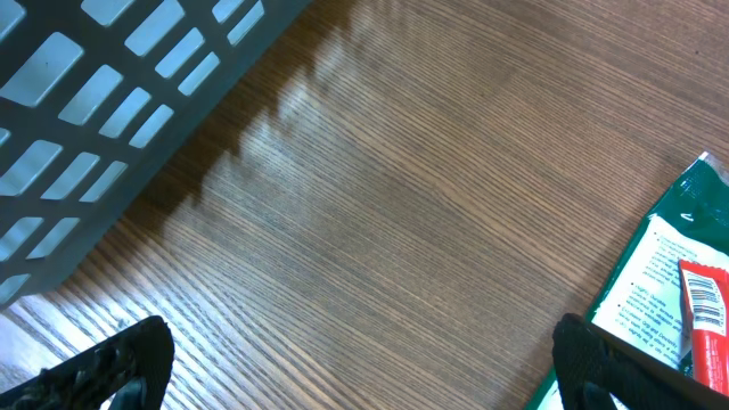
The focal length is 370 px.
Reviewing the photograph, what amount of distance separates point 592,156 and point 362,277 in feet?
0.535

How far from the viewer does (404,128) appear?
0.238 meters

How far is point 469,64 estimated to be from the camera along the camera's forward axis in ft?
0.797

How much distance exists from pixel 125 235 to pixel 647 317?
1.032 feet

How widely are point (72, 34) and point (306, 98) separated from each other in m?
0.133

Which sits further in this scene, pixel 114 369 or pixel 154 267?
pixel 154 267

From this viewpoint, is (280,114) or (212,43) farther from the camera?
(280,114)

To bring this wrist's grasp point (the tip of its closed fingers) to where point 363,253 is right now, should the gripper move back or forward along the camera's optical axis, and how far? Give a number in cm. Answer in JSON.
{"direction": "forward", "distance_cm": 13.3}

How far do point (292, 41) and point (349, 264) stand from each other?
0.154 metres

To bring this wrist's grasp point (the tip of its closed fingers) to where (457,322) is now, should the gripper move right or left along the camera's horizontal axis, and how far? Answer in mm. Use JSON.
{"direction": "right", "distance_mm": 55}

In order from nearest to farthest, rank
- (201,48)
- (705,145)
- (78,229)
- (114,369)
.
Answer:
(114,369), (201,48), (78,229), (705,145)

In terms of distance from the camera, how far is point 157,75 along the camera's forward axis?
0.170m

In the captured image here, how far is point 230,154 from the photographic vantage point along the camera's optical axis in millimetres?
240

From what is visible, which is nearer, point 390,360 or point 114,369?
point 114,369

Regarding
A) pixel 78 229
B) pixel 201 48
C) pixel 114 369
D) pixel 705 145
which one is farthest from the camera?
pixel 705 145

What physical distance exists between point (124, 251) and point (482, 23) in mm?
277

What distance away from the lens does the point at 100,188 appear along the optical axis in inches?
7.94

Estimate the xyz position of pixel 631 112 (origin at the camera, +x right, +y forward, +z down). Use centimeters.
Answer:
(17.0, 23.4, -6.0)

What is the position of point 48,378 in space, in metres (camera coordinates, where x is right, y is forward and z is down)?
(-0.053, 0.062, 0.029)

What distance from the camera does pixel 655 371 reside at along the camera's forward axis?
0.067 m

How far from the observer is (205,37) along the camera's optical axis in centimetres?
17.9

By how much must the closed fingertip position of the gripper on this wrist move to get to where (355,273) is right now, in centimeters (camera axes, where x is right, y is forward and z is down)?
(-0.5, 13.1, 0.8)

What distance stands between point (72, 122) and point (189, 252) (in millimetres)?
100

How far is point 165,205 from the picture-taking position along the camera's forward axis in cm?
23.6

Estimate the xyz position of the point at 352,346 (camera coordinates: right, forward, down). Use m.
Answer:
(-0.008, 0.221, 0.084)

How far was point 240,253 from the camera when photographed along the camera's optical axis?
0.756 feet

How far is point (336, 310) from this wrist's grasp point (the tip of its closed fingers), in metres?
0.133
